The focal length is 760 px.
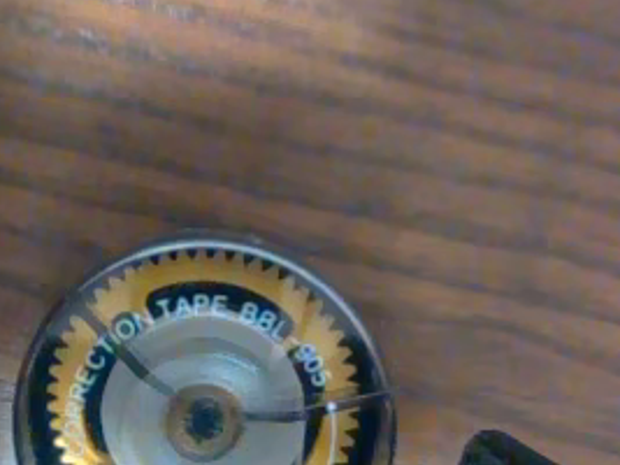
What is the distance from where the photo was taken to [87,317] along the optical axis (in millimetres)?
93

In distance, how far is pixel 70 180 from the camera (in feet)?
0.33

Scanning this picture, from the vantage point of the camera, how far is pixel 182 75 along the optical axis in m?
0.10

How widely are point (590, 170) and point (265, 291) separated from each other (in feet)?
0.16

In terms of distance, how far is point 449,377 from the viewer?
11.2cm

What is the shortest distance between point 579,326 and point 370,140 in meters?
0.04

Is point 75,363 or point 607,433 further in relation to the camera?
point 607,433

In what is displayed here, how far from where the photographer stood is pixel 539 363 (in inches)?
4.47

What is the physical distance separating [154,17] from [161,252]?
32 mm

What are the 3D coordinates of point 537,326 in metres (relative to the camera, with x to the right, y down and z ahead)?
(0.031, 0.013, 0.113)

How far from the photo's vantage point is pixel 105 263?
10.1 centimetres

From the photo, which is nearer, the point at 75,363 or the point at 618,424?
the point at 75,363

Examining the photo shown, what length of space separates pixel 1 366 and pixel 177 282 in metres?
0.03

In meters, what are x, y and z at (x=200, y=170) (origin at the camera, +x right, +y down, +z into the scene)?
(-0.015, -0.009, 0.103)

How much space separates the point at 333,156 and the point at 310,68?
0.01m

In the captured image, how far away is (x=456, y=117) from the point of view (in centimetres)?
10.8

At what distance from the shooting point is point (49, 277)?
3.98 inches

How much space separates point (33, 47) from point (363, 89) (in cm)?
4.6

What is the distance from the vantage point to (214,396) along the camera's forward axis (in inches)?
3.63

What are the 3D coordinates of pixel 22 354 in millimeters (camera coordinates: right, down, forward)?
(-41, 17, 101)
